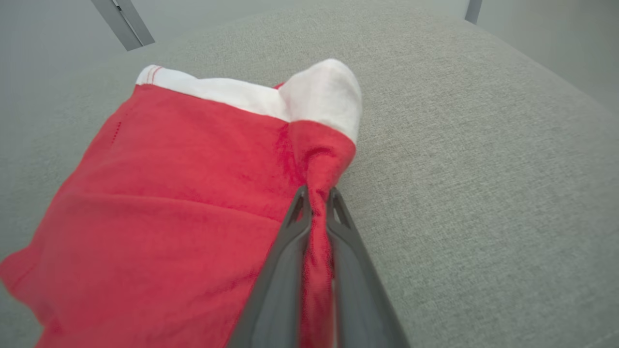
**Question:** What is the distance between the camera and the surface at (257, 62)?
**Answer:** 23.5 cm.

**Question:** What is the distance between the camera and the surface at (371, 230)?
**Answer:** 12.5 cm.

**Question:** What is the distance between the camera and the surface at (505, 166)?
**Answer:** 13.6 cm.

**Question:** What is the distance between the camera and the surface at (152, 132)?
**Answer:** 13.1 cm.

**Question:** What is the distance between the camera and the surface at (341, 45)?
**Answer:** 24.0 cm.

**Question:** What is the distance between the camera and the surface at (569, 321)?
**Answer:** 9.5 cm.

